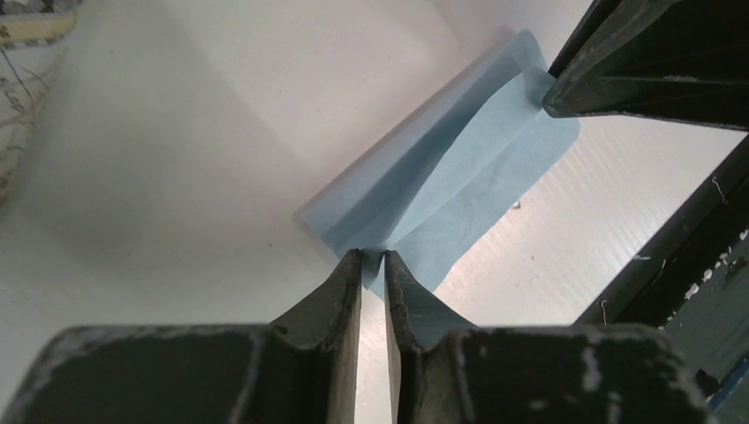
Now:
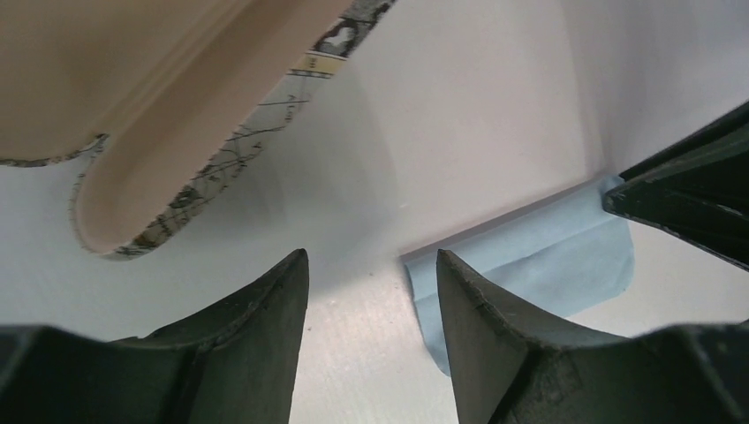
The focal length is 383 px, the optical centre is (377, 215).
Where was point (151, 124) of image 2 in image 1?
out of view
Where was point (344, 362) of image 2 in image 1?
hidden
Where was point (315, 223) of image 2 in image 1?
[186, 212]
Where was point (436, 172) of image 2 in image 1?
[297, 109]
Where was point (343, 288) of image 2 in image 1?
[247, 268]
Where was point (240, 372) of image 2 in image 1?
on the gripper
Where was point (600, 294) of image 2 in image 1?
[551, 168]
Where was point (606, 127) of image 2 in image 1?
out of view
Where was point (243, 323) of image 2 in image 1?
on the gripper
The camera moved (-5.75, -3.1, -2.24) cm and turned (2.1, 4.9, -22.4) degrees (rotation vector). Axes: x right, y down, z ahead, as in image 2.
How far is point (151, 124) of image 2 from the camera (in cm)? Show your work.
Match in image 1: out of view, so can't triangulate
Depth by eye ≈ 14.1 cm
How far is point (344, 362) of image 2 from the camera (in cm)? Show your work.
Match in image 1: hidden, so can't triangulate
Depth by eye ≈ 18.1 cm
